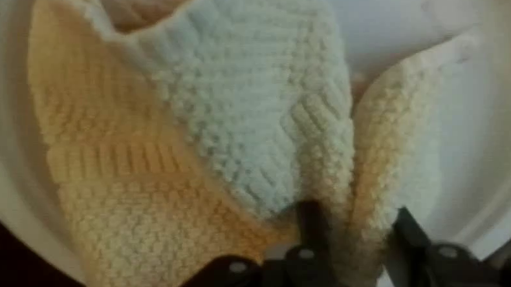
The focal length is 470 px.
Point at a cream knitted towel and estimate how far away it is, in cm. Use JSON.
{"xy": [192, 101], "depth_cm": 14.4}
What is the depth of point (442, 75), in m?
0.183
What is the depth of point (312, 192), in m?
0.161
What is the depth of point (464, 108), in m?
0.204
